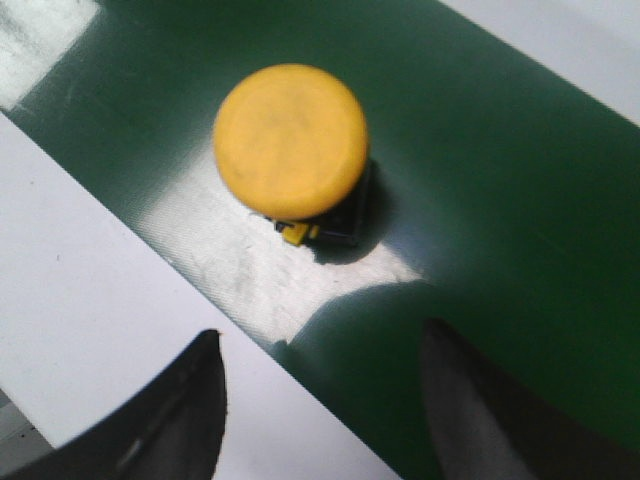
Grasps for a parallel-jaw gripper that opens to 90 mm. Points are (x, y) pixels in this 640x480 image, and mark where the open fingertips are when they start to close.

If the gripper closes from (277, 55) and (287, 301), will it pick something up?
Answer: Yes

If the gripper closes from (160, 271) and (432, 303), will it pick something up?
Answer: No

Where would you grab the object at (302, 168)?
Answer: [[223, 227], [395, 112]]

